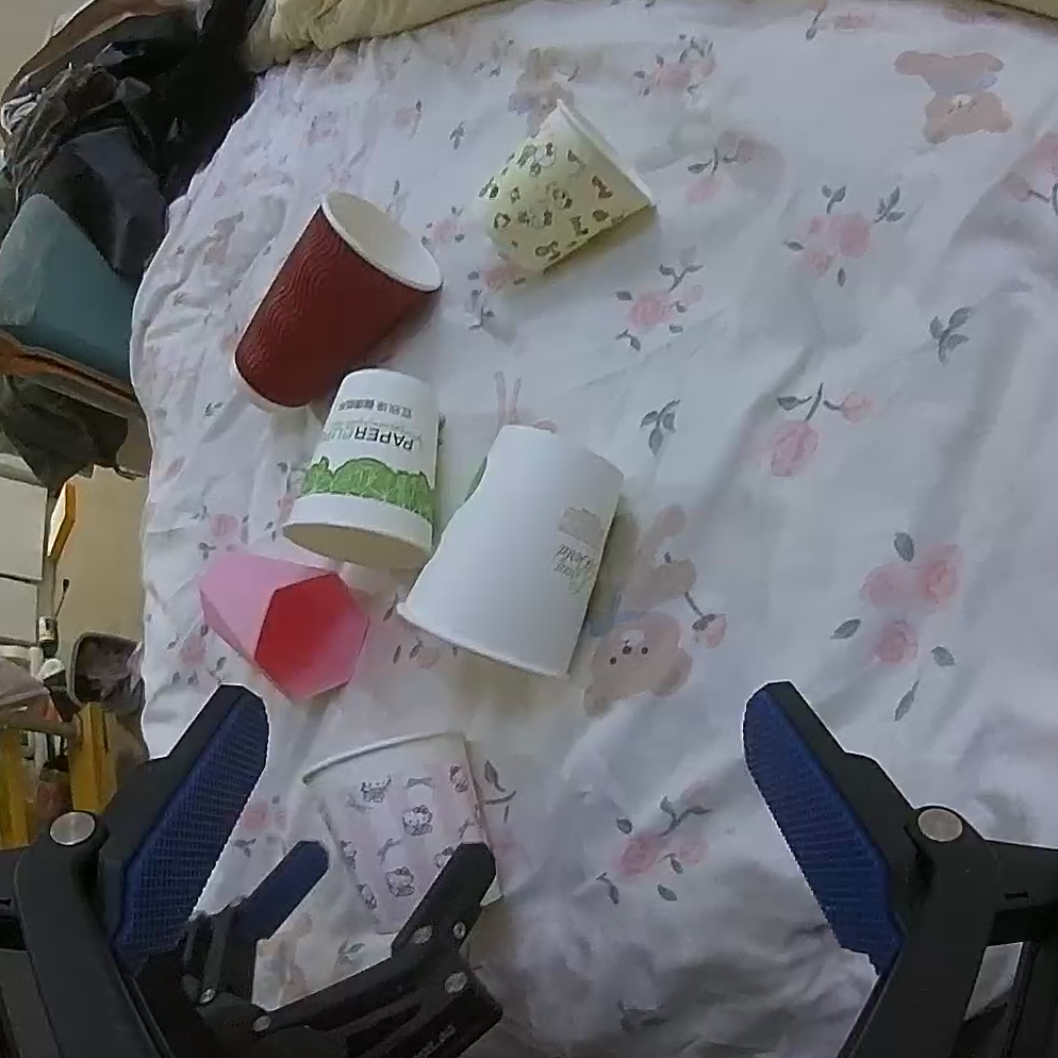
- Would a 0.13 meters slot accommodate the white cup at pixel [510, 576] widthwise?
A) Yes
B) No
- A)
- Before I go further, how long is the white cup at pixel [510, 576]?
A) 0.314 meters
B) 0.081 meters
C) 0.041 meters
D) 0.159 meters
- B)
